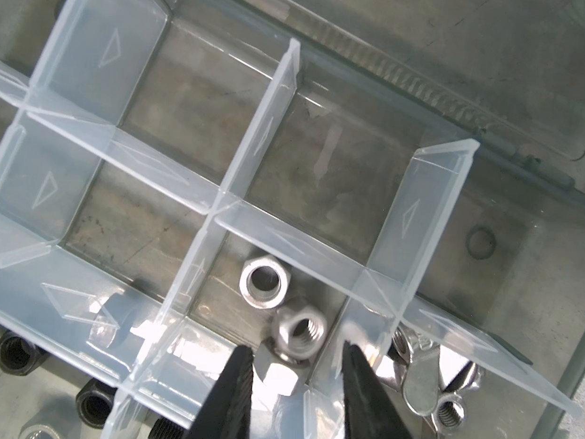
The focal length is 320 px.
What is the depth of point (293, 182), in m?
0.164
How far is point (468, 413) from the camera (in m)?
0.152
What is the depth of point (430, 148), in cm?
13.9
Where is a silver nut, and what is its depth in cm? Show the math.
Pixel: (299, 321)
Edge pixels: (273, 321), (324, 339)
Size in pixels = sqrt((324 - 273)^2 + (339 - 321)^2) = 54 px
True size ≈ 2.7 cm
Depth = focal length * true size / size in pixels = 320 * 2.7 / 54 = 16.0 cm
